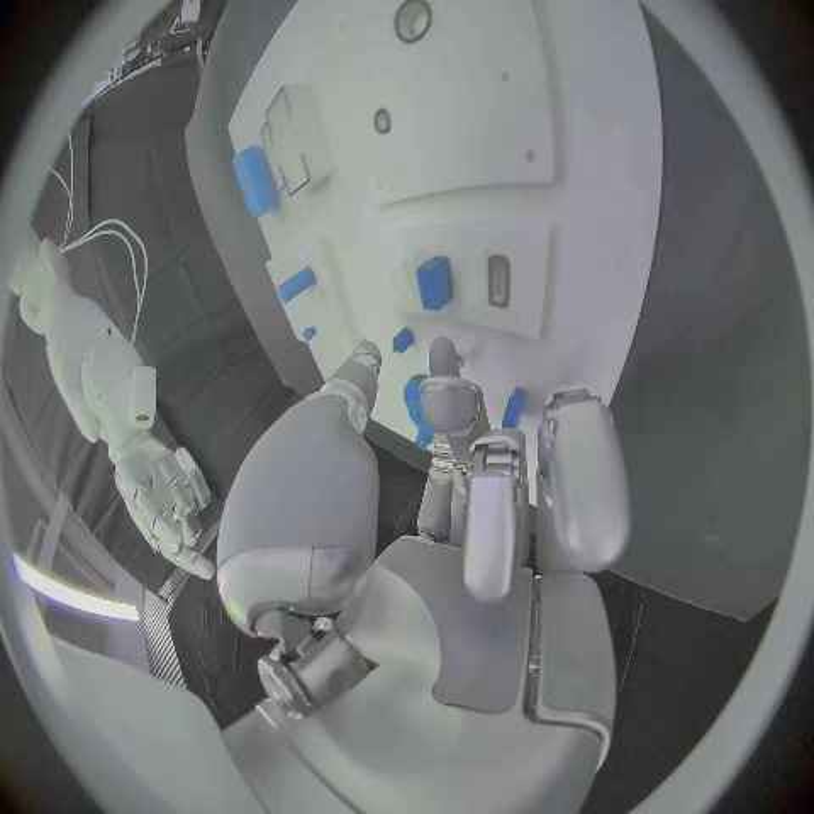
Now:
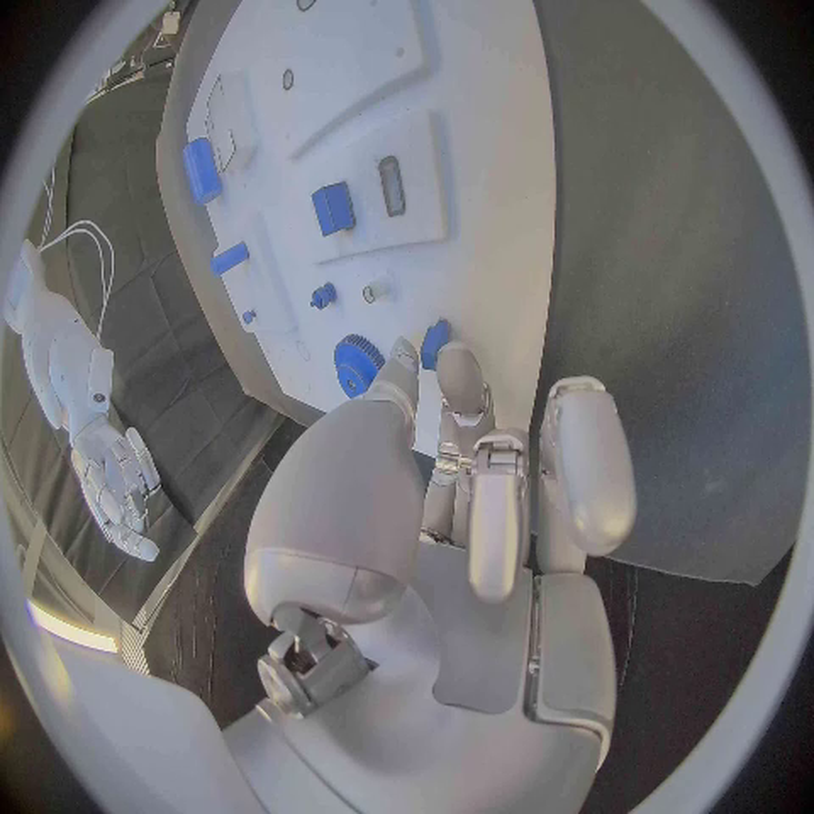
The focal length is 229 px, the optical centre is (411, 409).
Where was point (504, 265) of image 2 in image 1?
[582, 369]
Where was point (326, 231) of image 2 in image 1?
[428, 305]
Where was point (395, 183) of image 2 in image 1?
[503, 281]
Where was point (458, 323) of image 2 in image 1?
[534, 398]
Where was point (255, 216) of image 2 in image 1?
[324, 244]
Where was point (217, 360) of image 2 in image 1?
[250, 344]
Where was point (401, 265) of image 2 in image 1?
[490, 341]
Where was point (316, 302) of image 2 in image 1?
[397, 348]
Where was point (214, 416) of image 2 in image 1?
[246, 398]
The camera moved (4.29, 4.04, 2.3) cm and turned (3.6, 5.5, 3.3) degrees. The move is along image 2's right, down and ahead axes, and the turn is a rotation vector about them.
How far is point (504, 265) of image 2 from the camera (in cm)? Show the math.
In image 1: (582, 369)
Lens distortion: too large to triangulate
Depth ≈ 10.0 cm
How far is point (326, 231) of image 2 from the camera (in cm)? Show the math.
In image 1: (428, 305)
Lens distortion: too large to triangulate
Depth ≈ 11.0 cm
